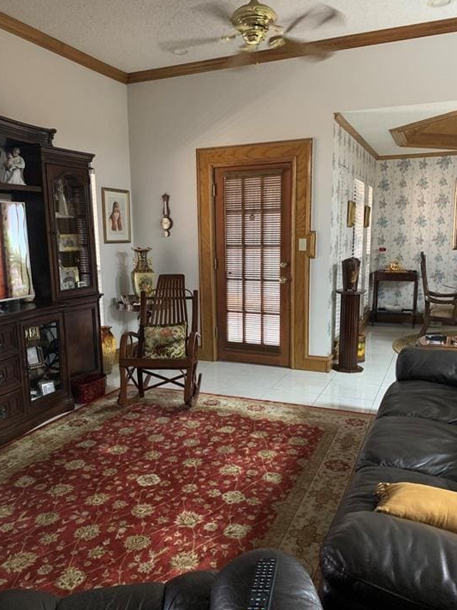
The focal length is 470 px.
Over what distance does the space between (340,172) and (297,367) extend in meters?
1.99

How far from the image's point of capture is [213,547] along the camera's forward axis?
207cm

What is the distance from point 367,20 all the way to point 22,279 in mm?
3345

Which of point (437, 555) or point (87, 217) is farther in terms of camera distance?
point (87, 217)

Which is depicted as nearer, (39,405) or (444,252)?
(39,405)

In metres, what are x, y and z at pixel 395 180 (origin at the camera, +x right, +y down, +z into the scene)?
(2.50, -1.86, 7.04)

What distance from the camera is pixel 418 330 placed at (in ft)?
21.9

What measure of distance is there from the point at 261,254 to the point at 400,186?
11.2 feet

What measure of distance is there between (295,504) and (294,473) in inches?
12.1

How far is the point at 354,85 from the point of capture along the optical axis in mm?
4144

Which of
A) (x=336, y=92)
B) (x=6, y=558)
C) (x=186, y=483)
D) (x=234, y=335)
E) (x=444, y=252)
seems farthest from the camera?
(x=444, y=252)

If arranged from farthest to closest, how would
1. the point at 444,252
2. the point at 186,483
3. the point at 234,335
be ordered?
the point at 444,252
the point at 234,335
the point at 186,483

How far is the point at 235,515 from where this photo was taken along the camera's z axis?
7.54 ft

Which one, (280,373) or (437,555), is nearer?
(437,555)

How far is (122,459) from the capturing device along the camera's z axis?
2858 mm

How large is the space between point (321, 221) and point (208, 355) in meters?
1.87

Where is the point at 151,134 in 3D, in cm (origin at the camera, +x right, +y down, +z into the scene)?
(-83, -182, 503)

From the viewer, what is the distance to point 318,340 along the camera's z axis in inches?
183

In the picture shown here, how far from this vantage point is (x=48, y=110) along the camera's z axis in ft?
13.4

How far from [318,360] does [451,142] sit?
3665 millimetres

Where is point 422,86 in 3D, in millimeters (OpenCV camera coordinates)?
(1614, -1820, 3933)

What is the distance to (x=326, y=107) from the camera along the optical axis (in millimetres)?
4271

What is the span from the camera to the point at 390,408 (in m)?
2.45
